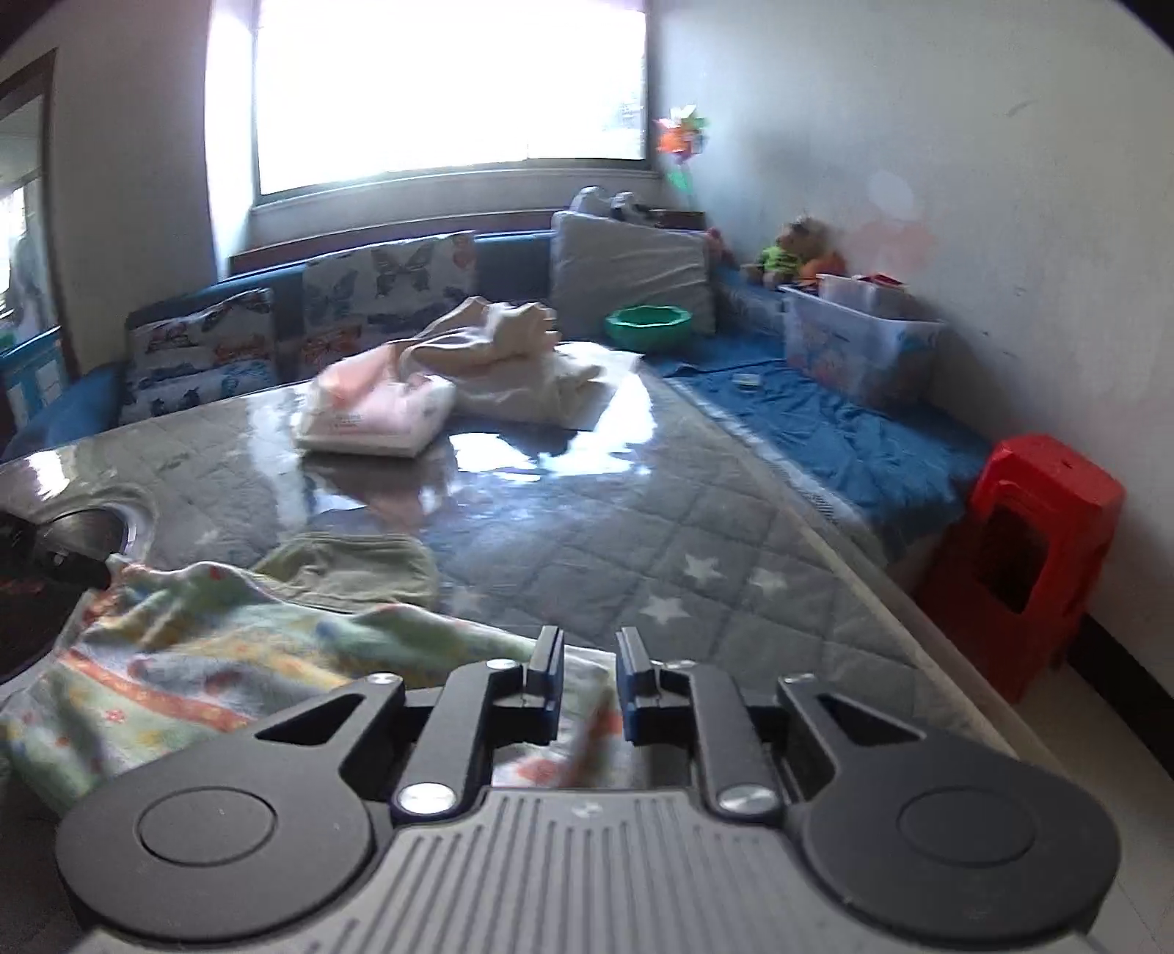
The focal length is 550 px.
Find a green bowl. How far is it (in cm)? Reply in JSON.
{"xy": [650, 323], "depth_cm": 173.1}
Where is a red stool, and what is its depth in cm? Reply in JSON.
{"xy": [1028, 544], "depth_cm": 86.2}
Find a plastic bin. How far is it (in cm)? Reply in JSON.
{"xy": [859, 338], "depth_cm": 123.1}
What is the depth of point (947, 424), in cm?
119.8
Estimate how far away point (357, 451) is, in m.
0.400
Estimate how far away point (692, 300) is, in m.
1.842
